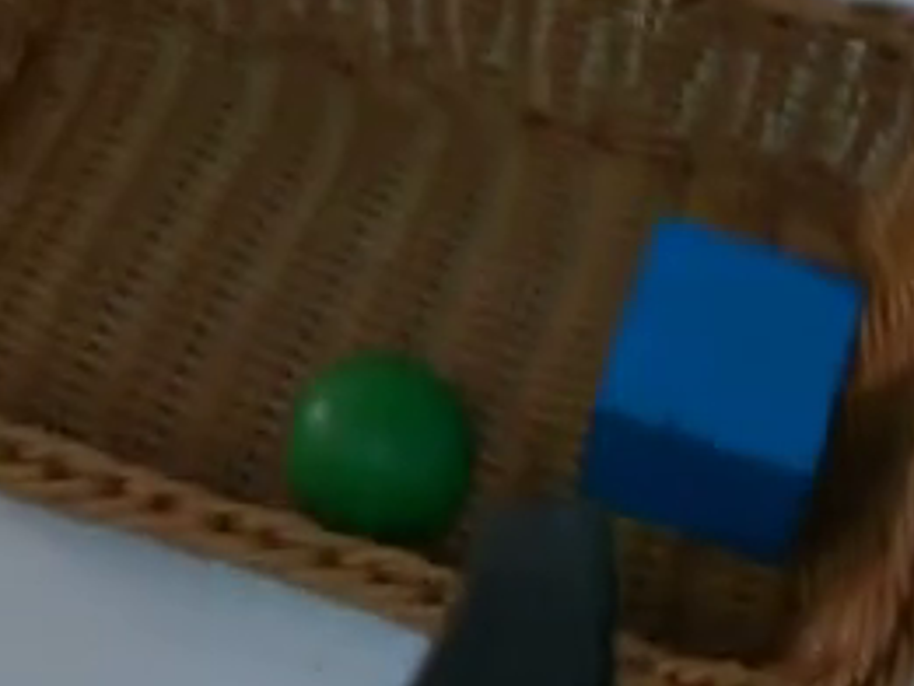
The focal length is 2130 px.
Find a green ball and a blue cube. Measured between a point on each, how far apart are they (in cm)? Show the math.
Green ball: at (379, 435), depth ≈ 47.3 cm
Blue cube: at (737, 334), depth ≈ 47.1 cm
Offset across the image ≈ 8.2 cm
Depth offset = 47.3 - 47.1 = 0.2 cm
Total distance = sqrt(offset across the image^2 + depth offset^2) = sqrt(8.2^2 + 0.2^2) = 8.2 cm
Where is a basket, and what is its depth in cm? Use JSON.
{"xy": [176, 106], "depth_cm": 56.9}
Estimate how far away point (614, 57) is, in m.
0.552
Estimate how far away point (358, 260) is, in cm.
54.1
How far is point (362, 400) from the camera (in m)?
0.478
